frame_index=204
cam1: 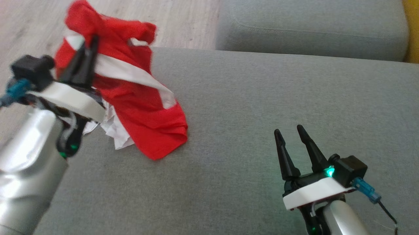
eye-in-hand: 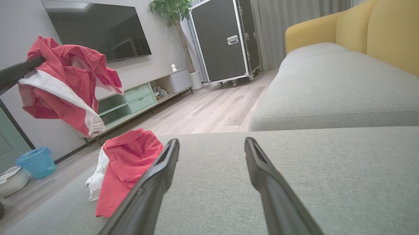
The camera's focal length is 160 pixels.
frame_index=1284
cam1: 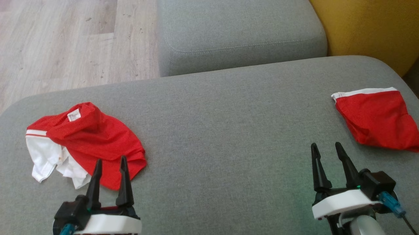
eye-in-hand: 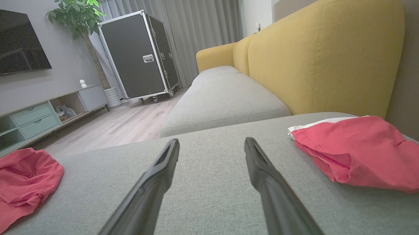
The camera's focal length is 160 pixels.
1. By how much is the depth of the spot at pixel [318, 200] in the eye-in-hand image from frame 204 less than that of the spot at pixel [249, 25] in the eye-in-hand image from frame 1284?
224 centimetres
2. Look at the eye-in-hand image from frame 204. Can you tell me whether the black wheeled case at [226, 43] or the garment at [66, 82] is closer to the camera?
The garment
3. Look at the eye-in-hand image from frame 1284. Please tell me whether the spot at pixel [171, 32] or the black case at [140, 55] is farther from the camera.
The spot at pixel [171, 32]
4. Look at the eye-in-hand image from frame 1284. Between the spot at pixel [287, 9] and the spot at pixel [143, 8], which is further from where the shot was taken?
The spot at pixel [143, 8]
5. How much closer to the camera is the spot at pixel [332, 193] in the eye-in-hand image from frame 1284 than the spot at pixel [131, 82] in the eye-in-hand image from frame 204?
220 centimetres
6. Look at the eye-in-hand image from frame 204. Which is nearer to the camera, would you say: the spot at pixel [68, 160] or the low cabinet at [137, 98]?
The spot at pixel [68, 160]
